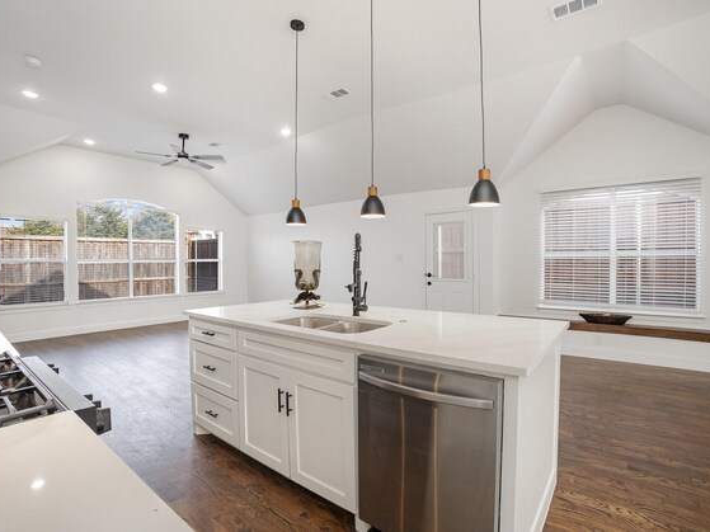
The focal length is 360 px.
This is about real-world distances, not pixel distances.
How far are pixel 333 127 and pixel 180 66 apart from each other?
2.09m

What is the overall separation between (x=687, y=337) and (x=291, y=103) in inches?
211

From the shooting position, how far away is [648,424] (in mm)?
2768

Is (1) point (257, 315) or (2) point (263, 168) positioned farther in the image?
(2) point (263, 168)

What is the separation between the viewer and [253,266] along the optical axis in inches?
352

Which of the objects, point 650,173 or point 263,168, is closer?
point 650,173

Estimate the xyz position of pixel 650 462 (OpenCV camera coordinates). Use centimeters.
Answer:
(191, 127, 226)

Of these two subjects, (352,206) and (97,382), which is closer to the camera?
(97,382)

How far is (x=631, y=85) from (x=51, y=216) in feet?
27.6

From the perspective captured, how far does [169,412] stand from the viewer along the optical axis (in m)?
3.20

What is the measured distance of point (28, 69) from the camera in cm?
388

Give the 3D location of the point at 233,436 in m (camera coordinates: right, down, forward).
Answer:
(-0.78, 1.10, 2.39)

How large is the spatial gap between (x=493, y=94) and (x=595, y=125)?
1889 mm

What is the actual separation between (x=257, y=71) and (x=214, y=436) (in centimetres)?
342

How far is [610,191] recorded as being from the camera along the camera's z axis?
4718mm

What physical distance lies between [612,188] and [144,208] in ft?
26.3

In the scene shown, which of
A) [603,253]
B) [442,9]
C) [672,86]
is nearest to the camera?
[442,9]

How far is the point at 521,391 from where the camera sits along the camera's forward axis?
130cm

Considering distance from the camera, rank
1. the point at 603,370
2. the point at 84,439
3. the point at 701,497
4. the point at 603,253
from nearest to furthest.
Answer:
the point at 84,439 < the point at 701,497 < the point at 603,370 < the point at 603,253

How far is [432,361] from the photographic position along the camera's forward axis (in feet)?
4.73

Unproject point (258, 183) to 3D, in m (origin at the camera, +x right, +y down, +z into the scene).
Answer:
(-1.93, -1.66, 7.41)

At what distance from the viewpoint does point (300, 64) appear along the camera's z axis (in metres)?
3.60

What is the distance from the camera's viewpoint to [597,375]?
3925mm
